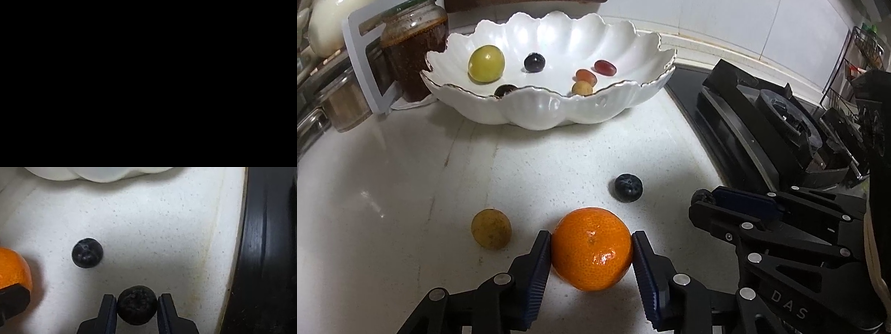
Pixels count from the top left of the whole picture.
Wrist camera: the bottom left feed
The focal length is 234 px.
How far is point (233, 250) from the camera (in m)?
0.162
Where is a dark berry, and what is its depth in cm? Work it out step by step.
Pixel: (137, 305)
Endpoints: (136, 285), (136, 325)
Span in pixels = 325 - 285 = 40 px
Real span ≈ 2.2 cm
Distance = focal length · real span / span in pixels = 234 · 2.2 / 40 = 12.9 cm
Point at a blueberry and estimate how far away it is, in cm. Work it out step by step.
Pixel: (88, 253)
Endpoints: (76, 265), (98, 242)
Span in pixels = √((98 - 76)² + (265 - 242)²) = 32 px
Real span ≈ 2.3 cm
Distance = focal length · real span / span in pixels = 234 · 2.3 / 32 = 16.8 cm
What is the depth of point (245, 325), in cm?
12.3
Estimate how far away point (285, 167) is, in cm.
21.5
